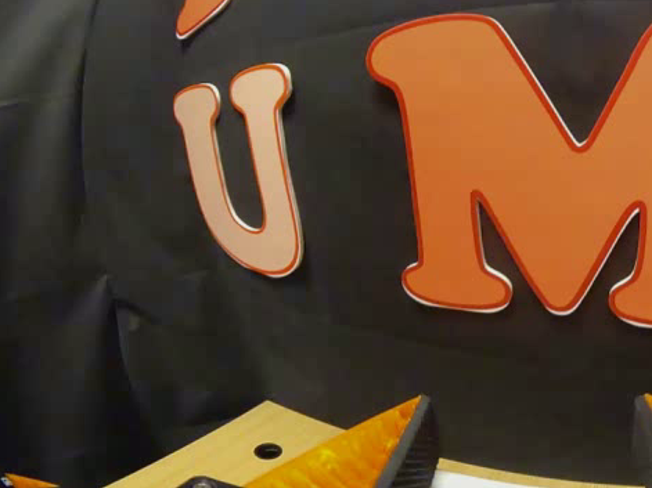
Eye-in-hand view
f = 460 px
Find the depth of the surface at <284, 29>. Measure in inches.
I'd say 16.6 in.
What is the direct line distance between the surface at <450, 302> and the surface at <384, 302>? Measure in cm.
I get 8.5 cm.
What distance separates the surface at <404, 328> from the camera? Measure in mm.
The surface at <404, 328> sits about 465 mm away.
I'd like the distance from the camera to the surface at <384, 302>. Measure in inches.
Close to 18.4 in.
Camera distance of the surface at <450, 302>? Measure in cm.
Approximately 40.3 cm.
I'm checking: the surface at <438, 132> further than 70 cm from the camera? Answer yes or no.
No
